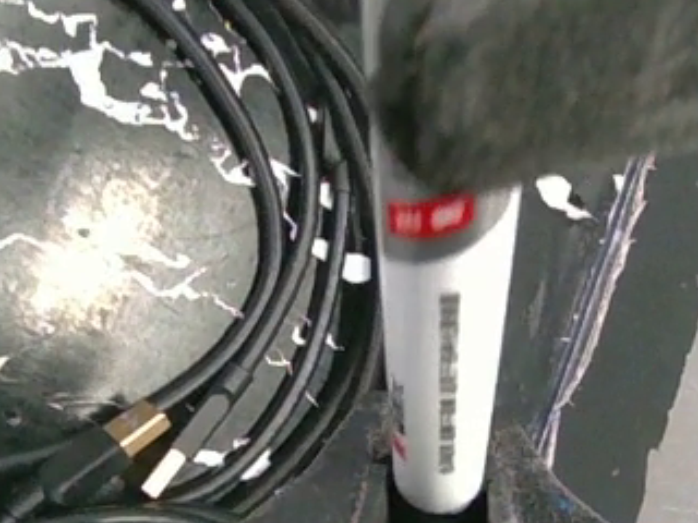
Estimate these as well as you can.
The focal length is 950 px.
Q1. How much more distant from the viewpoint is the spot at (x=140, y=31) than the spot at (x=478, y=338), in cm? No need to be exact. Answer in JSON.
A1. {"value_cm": 17}

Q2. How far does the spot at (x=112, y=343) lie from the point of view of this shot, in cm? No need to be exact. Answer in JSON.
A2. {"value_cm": 24}

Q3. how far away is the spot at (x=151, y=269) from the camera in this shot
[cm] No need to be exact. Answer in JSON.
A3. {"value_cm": 25}

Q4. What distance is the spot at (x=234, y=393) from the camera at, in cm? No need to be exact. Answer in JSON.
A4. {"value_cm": 25}

